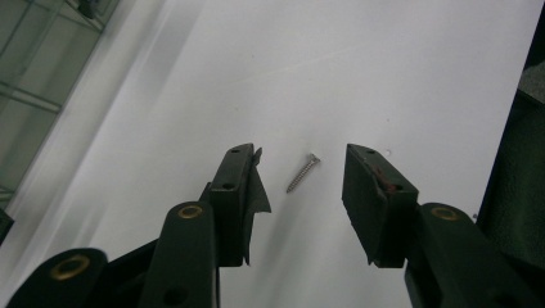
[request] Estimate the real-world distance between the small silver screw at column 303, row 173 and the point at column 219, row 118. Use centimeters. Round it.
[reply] 5cm
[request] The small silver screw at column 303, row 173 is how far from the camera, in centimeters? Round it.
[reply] Approximately 15cm.
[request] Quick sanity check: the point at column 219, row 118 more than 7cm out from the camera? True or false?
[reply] True
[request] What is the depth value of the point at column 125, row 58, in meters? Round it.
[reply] About 0.15m from the camera.
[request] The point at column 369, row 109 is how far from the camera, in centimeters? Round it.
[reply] Close to 15cm.
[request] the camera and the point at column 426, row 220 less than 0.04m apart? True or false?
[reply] False
